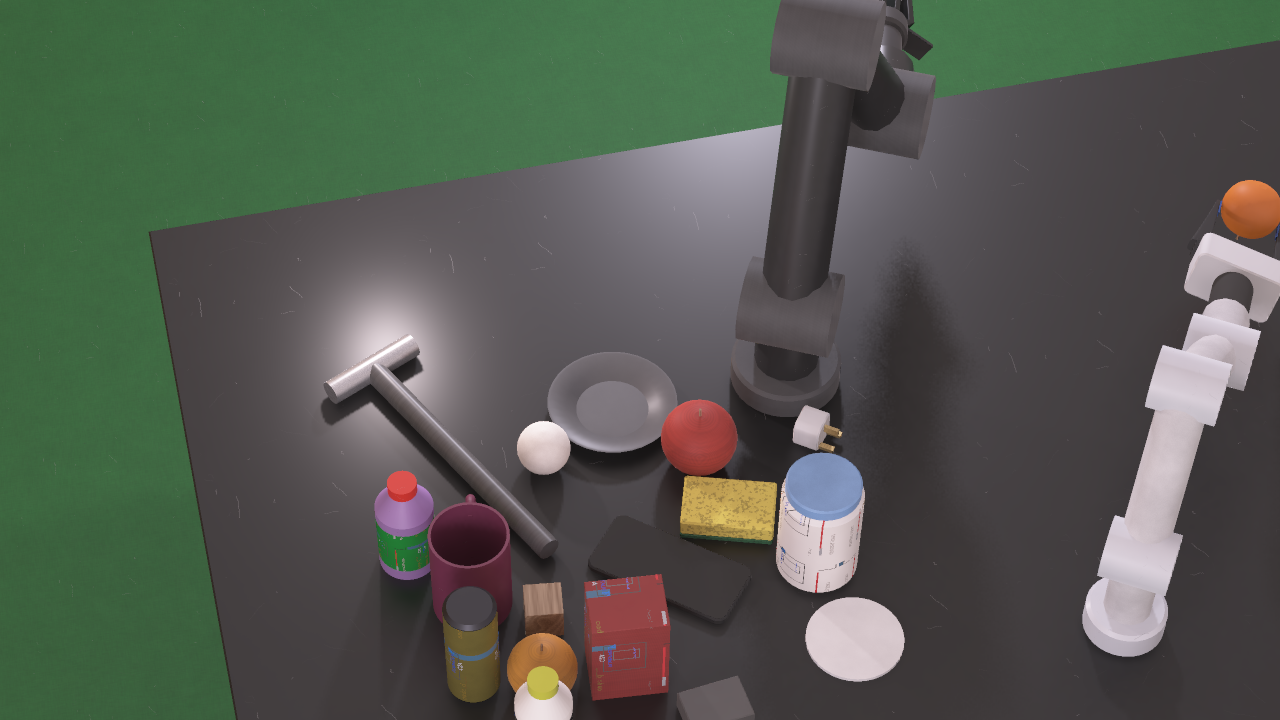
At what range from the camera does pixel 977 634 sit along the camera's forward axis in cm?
280.0

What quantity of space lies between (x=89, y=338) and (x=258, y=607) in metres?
1.15

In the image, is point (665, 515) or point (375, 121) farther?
point (375, 121)

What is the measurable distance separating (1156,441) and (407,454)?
799 mm

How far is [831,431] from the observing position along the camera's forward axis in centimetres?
293.5

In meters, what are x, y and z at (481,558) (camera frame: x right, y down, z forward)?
(-0.163, 0.204, 2.826)

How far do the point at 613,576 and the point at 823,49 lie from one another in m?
0.58

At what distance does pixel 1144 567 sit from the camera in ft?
8.81

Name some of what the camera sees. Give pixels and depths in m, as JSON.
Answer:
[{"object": "jar", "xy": [820, 522], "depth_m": 2.738}, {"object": "cube", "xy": [543, 609], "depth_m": 2.767}]

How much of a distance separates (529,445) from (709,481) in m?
0.19

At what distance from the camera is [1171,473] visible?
105.02 inches

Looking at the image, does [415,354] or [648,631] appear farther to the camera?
[415,354]

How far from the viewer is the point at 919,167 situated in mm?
3225

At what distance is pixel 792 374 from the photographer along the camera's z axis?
116.52 inches

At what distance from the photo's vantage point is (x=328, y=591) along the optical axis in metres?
2.83

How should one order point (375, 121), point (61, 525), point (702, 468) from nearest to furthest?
point (702, 468) → point (61, 525) → point (375, 121)

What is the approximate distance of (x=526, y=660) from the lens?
2.70 meters

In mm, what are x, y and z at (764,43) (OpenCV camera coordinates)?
(193, -491, 4259)
